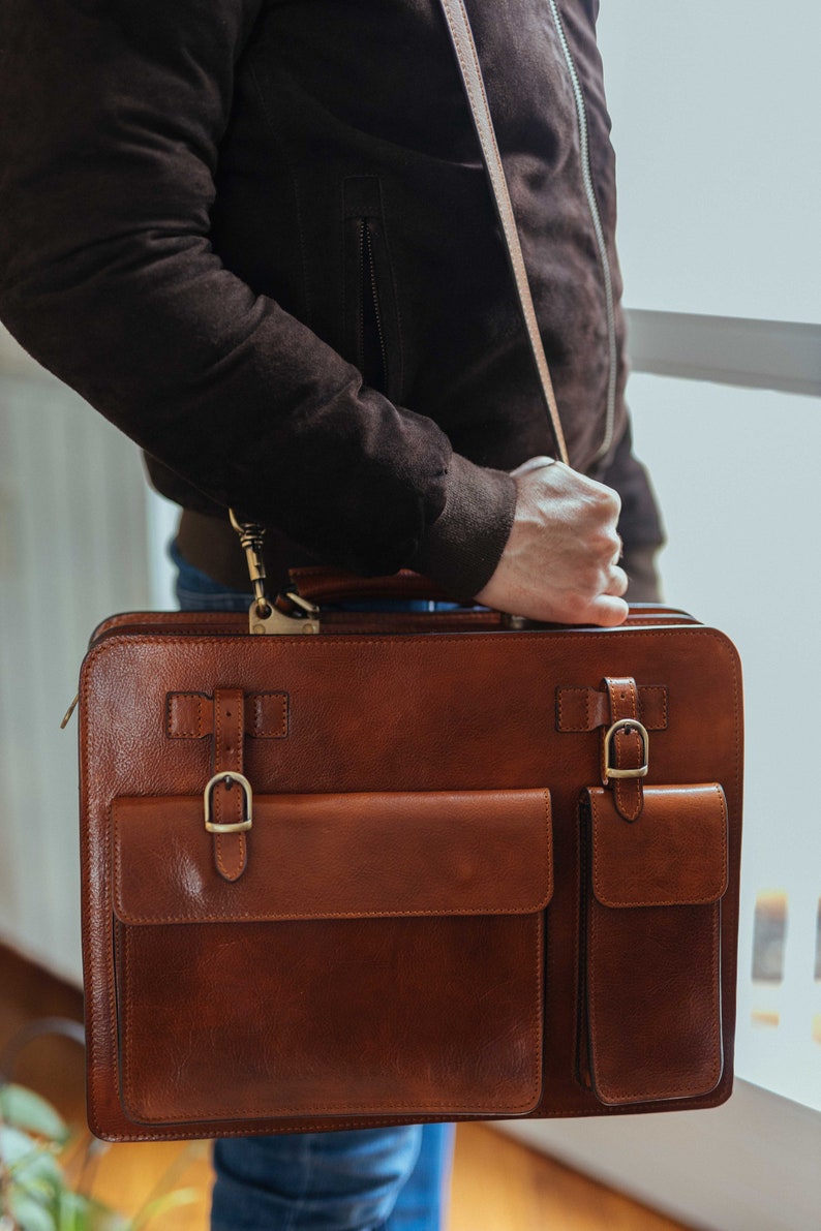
Exceeds 20 cm in width: the large front pocket near (334, 957)? Answer yes or no. Answer: yes
What's the real length of the pocket flap near (337, 857), longest dimension? (in cm) Answer: about 27 cm
How far off is the jacket chest pocket zipper near (370, 315) from the brown leather briefcase near (405, 870)? (in cm) Answer: about 35 cm
Tell me the width of the brown leather briefcase near (405, 870) in the real world. (in cm) Answer: about 42 cm
Does the jacket chest pocket zipper near (370, 315) fit in 3 cm of space side to side? Answer yes or no. Answer: yes
